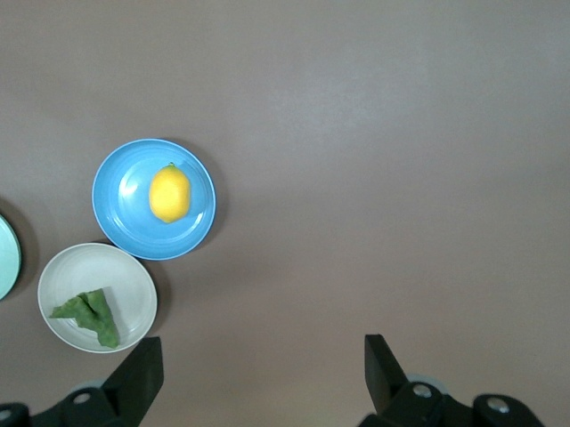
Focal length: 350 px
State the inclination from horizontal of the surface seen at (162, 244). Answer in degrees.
23°.
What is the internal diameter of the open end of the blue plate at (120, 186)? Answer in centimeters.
18.6cm.
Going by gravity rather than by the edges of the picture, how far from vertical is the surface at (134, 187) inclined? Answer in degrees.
88°.
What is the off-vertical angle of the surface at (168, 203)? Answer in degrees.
81°.
